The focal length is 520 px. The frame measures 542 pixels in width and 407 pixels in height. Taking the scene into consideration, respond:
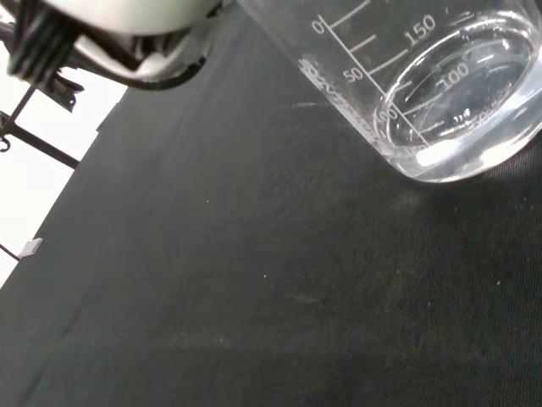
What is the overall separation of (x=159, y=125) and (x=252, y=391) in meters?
0.322

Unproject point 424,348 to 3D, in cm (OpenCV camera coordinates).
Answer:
(4.3, 4.1, 14.7)

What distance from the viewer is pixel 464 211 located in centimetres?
16.5

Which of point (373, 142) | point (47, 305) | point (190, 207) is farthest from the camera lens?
point (47, 305)

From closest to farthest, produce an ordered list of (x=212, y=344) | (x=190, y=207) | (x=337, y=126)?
(x=212, y=344), (x=337, y=126), (x=190, y=207)

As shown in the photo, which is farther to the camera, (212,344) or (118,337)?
(118,337)

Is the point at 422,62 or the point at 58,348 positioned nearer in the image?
the point at 422,62

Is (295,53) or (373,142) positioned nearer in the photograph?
(295,53)

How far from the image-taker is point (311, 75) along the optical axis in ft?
0.528

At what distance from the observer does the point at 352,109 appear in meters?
0.165

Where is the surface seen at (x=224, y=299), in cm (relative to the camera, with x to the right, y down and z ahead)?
(-2.2, 4.3, 23.1)

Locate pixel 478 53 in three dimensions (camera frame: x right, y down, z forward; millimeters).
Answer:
(58, -43, 147)

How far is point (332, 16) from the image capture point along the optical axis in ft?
0.451

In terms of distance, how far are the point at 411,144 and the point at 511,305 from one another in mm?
59

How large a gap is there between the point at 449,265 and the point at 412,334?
0.077 feet

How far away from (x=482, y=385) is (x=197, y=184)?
0.228m

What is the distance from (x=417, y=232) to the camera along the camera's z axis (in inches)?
6.83

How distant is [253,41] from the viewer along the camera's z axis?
1.342 feet

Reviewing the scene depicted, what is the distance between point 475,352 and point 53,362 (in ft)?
0.897

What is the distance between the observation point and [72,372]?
298mm

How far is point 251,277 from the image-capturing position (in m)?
0.226

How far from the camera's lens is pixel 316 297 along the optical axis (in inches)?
7.47

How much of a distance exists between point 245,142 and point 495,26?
184 mm
